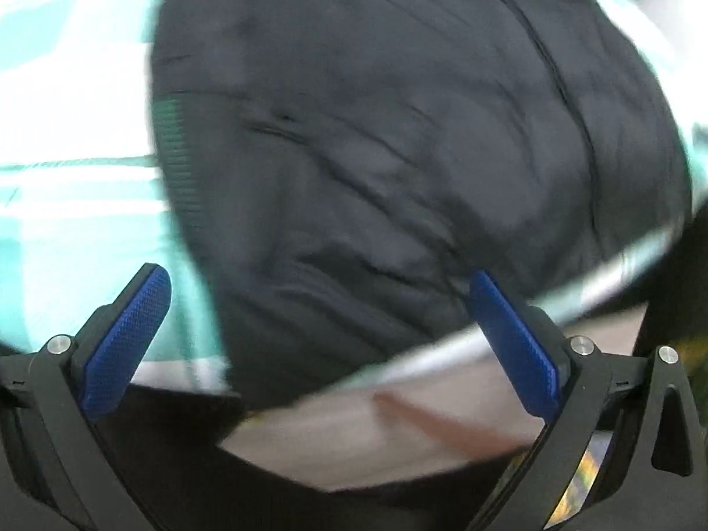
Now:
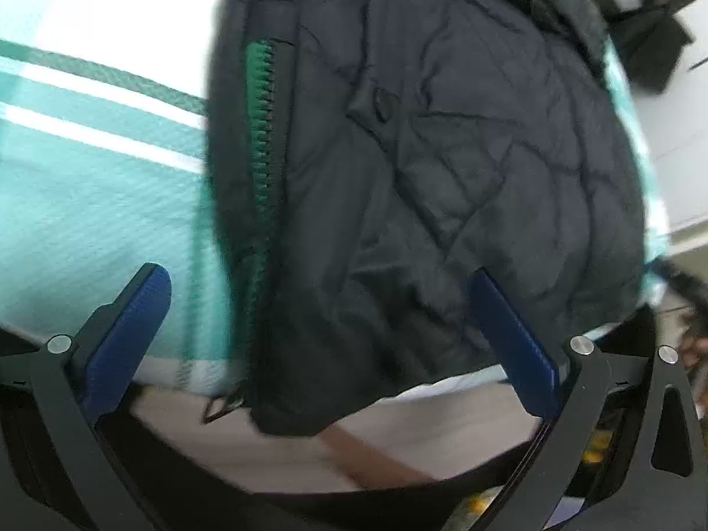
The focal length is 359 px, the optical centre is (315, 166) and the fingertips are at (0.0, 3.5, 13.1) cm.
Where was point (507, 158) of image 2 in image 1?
[439, 106]
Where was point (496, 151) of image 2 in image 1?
[424, 103]
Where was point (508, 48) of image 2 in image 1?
[426, 1]
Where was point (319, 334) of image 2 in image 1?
[259, 314]
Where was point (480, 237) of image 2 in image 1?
[429, 190]
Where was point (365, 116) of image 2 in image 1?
[263, 126]
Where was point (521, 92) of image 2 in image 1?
[449, 37]
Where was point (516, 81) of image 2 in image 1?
[441, 28]
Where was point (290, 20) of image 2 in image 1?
[189, 72]
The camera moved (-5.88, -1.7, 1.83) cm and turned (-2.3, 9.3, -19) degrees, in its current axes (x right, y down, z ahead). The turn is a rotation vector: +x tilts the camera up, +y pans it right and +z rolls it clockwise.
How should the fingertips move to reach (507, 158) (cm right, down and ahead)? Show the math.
Same point in image 1: (439, 106)
Lens distortion: too large to triangulate
Depth by eye ≈ 18.2 cm
Right of the camera ≈ 10.8 cm
Down from the camera ≈ -0.4 cm
Offset = (right, down, depth) − fingertips = (10.8, -0.4, 18.2) − (0.0, 3.5, 13.1) = (10.8, -3.9, 5.1) cm
Between the fingers? no
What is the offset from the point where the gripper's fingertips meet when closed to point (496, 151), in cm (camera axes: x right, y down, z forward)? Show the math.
Same point in image 1: (424, 103)
Lens distortion: too large to triangulate
Depth by eye ≈ 17.9 cm
Right of the camera ≈ 9.9 cm
Down from the camera ≈ -0.8 cm
Offset = (right, down, depth) − fingertips = (9.9, -0.8, 17.9) − (0.0, 3.5, 13.1) = (9.9, -4.3, 4.8) cm
Between the fingers? no
